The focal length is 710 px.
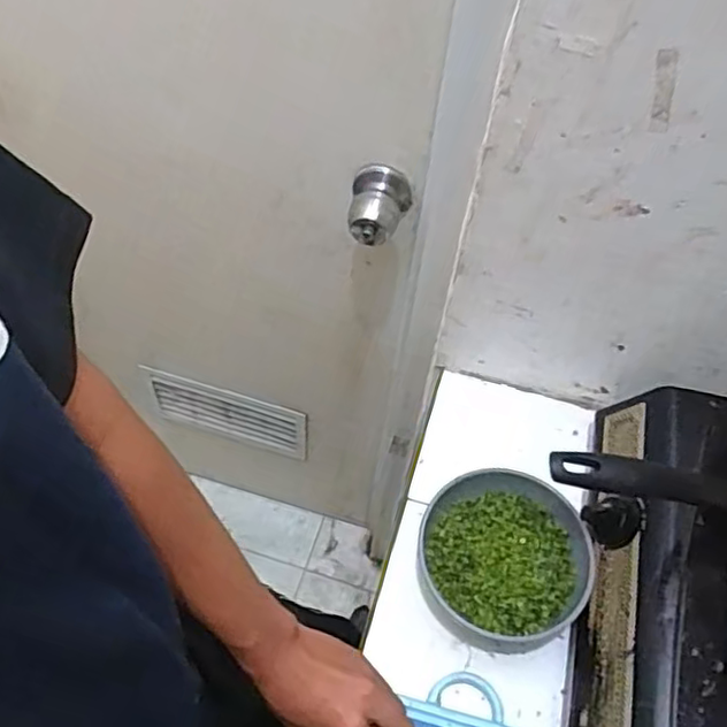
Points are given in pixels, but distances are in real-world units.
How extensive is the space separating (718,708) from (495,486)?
0.839ft

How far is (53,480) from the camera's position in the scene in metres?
0.318

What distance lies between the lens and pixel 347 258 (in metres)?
0.857

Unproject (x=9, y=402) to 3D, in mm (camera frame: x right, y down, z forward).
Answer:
(-140, 15, 280)

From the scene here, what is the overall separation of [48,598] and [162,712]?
135 mm

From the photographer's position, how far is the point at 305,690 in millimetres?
531

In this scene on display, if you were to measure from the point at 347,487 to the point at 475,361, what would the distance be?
645mm

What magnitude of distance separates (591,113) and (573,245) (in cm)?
13.3

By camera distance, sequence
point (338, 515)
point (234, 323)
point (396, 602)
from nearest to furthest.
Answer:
point (396, 602)
point (234, 323)
point (338, 515)

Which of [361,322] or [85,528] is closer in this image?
[85,528]

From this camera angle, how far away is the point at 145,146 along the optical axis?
0.806m

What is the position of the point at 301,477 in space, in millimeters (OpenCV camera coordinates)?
(-124, 230, 1421)

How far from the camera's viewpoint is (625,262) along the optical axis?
630mm

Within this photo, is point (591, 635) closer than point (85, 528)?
No

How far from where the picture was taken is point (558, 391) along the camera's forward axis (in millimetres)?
814

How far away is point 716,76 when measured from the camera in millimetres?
480

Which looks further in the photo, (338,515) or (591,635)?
(338,515)

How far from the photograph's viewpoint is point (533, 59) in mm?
508

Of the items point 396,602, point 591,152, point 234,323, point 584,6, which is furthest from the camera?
point 234,323

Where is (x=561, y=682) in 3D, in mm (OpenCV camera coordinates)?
(184, 295, 654)

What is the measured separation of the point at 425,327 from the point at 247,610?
0.487 meters

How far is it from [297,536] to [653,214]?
44.78 inches

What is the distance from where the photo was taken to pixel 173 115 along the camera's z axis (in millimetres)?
778
